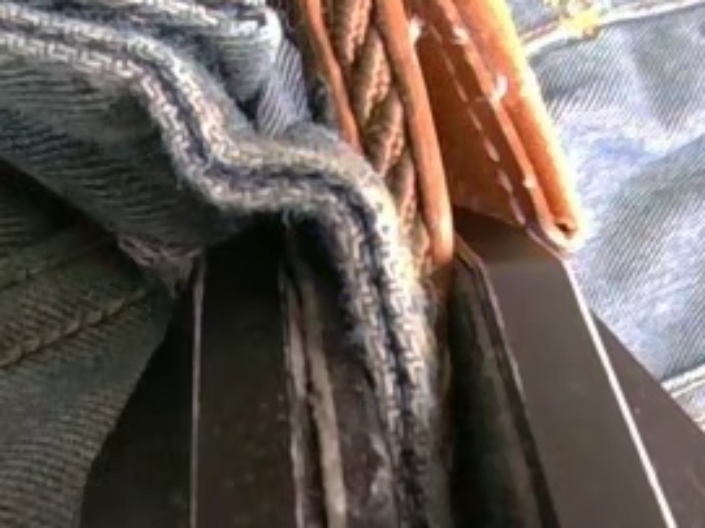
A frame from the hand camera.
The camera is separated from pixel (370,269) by 2.7 inches.
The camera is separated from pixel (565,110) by 6.8 inches.
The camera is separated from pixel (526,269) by 2.9 inches.
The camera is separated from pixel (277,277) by 2.9 inches.
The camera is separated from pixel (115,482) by 2.4 inches.
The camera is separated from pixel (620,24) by 7.9 inches.
